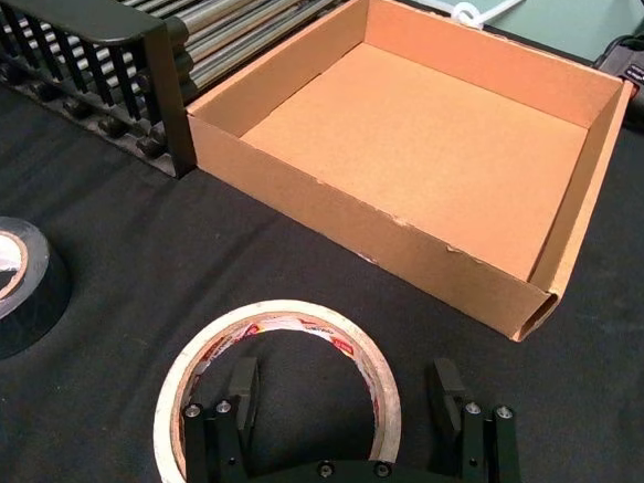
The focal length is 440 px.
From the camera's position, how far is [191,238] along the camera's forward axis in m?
0.225

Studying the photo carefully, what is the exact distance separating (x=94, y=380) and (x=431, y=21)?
315 millimetres

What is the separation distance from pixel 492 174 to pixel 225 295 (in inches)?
6.91

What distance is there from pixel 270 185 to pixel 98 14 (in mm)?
105

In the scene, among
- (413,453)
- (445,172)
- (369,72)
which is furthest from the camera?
(369,72)

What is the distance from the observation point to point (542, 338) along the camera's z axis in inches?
7.80

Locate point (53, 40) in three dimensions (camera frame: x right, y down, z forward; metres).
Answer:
(-0.187, -0.141, 0.304)

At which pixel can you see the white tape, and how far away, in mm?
(280, 396), 177 mm

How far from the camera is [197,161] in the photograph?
0.833 feet

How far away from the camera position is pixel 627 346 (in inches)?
7.77

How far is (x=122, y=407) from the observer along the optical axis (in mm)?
171

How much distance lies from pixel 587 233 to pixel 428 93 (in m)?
0.149

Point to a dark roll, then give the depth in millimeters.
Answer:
[8, 289], 173 millimeters

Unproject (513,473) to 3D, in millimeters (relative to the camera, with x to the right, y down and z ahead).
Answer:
(60, 73, 135)

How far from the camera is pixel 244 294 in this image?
8.10 inches

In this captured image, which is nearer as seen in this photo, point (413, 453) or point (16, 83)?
point (413, 453)

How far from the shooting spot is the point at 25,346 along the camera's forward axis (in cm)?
18.3

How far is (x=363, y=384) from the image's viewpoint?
7.16 inches

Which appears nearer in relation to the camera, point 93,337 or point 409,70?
point 93,337
